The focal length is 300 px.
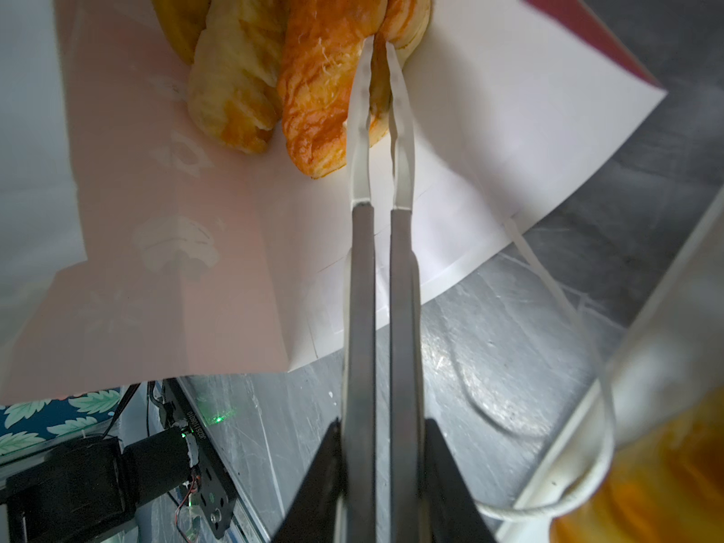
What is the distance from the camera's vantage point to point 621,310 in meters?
0.118

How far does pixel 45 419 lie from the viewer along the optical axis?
0.596m

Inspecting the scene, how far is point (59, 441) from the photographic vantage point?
621 mm

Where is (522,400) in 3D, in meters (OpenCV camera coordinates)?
(0.079, 0.059, 0.146)

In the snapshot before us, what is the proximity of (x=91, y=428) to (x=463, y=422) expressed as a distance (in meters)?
0.794

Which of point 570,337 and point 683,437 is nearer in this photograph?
point 683,437

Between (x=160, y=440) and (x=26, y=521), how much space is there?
0.344ft

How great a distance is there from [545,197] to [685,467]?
0.099 meters

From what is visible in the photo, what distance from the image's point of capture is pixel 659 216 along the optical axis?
0.108 meters

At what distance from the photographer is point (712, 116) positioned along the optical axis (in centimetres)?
9.7

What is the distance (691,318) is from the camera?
102mm

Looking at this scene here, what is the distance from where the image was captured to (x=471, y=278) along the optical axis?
15.8 cm

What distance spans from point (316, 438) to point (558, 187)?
239 millimetres

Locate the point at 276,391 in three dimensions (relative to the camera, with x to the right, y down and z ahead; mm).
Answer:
(-77, 103, 289)

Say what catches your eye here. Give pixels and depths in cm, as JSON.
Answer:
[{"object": "orange-brown fake bread", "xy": [316, 94], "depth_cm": 15.7}]

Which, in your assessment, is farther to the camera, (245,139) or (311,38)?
(245,139)

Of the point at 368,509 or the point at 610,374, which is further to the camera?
the point at 610,374

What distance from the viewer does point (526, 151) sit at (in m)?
0.134
